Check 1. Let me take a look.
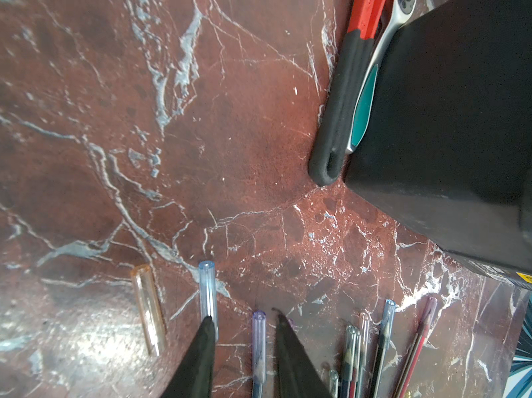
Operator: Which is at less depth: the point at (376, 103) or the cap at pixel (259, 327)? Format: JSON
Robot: {"estimate": "cap at pixel (259, 327)"}
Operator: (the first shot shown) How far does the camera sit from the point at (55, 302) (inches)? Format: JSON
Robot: {"estimate_in": 3.8}
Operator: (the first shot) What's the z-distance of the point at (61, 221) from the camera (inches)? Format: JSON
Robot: {"estimate_in": 3.7}
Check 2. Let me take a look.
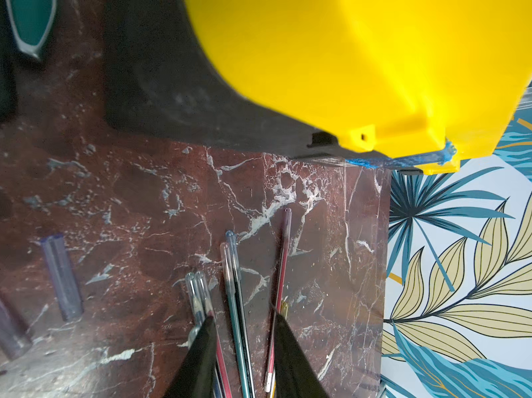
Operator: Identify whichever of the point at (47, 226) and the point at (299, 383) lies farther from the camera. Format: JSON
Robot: {"estimate": "point at (47, 226)"}
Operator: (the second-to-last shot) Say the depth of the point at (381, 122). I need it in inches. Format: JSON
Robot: {"estimate_in": 7.2}
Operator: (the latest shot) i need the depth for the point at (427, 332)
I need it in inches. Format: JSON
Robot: {"estimate_in": 25.5}
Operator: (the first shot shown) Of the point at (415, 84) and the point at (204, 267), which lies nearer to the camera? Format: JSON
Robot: {"estimate": "point at (204, 267)"}
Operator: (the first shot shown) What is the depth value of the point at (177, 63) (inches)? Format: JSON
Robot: {"estimate_in": 4.6}
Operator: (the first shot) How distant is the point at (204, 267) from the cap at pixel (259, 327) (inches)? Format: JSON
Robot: {"estimate_in": 2.7}
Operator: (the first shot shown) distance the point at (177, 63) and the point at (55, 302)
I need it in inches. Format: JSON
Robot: {"estimate_in": 5.0}
